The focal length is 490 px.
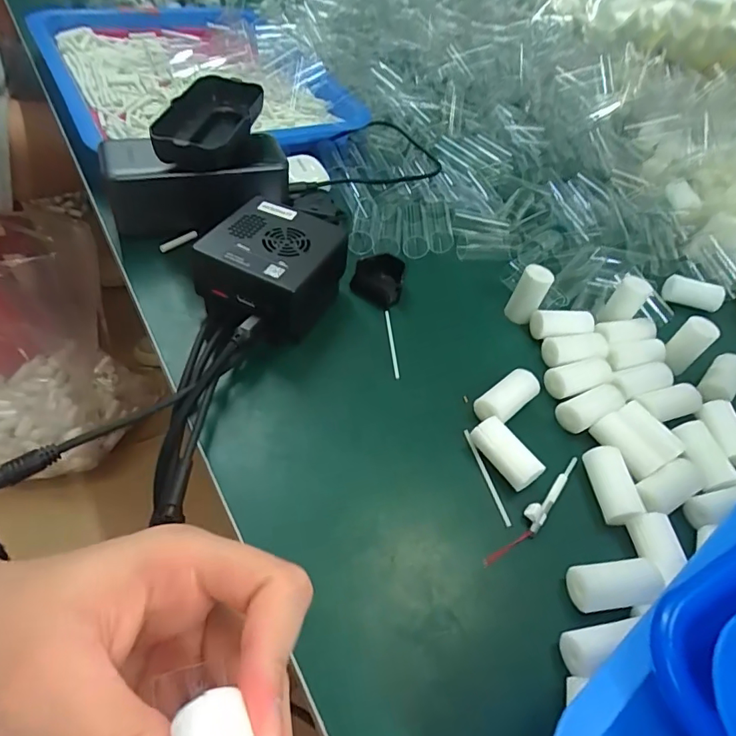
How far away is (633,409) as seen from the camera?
0.306m

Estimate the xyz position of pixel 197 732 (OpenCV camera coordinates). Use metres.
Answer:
(-0.039, 0.083, 0.109)

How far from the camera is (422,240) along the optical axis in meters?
0.392

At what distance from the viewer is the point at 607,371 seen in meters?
0.327

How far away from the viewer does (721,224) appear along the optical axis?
43.7 cm

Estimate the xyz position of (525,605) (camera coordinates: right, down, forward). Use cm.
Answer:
(7.5, 11.4, 23.4)

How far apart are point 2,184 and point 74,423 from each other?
42.4 centimetres

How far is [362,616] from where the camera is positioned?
229 mm

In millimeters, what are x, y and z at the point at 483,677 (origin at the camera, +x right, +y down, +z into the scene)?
(50, 136, 213)

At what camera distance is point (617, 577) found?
239 mm

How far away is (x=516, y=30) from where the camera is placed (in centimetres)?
68.8

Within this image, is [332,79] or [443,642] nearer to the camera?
[443,642]

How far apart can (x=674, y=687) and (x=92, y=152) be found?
47.5 centimetres

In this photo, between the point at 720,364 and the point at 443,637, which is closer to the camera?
the point at 443,637

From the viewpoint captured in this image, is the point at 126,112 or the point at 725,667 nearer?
the point at 725,667

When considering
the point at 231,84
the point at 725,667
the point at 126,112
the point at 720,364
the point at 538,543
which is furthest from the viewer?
the point at 126,112

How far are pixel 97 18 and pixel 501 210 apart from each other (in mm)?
496

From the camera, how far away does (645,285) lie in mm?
354

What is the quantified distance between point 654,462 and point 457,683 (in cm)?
16.7

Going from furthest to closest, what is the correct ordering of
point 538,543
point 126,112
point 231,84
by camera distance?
point 126,112 > point 231,84 > point 538,543

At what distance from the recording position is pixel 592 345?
1.114ft

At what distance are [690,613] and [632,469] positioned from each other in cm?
10.6

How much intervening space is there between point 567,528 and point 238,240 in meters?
0.253
